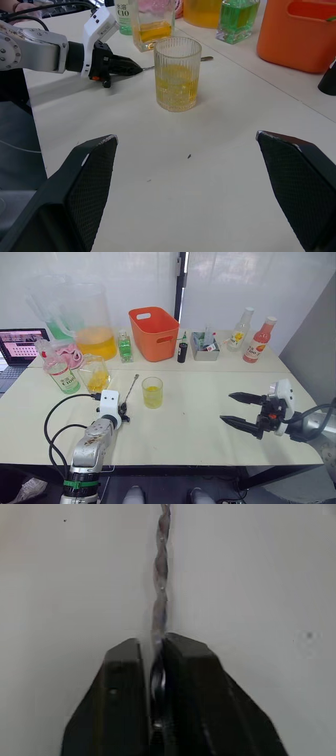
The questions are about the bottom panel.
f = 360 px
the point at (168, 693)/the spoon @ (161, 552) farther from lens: the spoon @ (161, 552)
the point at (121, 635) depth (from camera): 10.4 cm
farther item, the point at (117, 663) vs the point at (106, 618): the point at (106, 618)
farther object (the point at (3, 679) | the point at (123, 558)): the point at (123, 558)
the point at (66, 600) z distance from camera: 11.2 cm
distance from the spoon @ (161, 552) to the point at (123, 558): 1.3 cm
